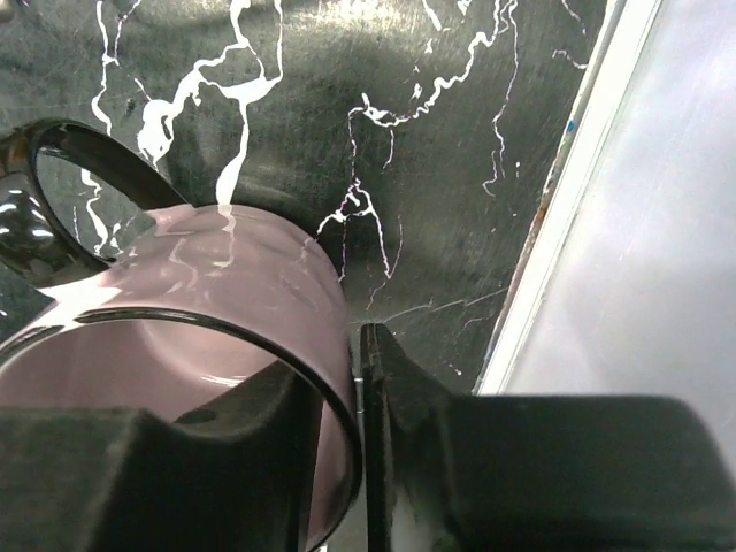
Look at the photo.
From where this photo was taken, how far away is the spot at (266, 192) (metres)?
0.164

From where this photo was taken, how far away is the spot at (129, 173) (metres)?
0.119

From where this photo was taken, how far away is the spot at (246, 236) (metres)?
0.123

